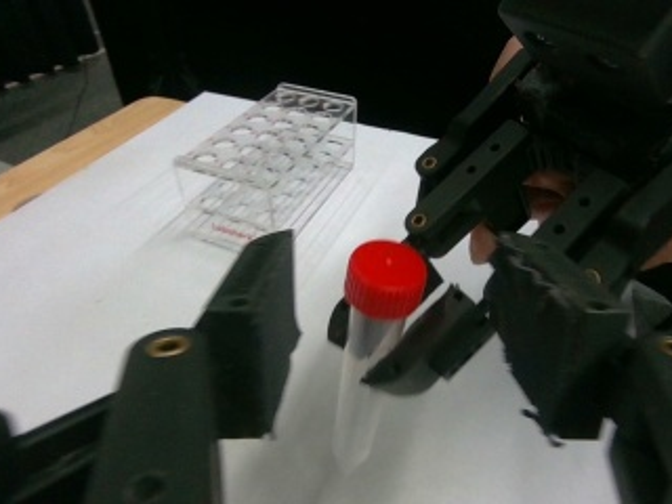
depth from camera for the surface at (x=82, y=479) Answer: Approximately 0.066 m
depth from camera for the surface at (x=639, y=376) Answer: Approximately 0.065 m
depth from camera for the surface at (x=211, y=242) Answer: Approximately 0.371 m
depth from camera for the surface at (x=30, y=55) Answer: Approximately 2.017 m
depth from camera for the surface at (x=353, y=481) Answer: Approximately 0.233 m
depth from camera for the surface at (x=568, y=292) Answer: Approximately 0.074 m
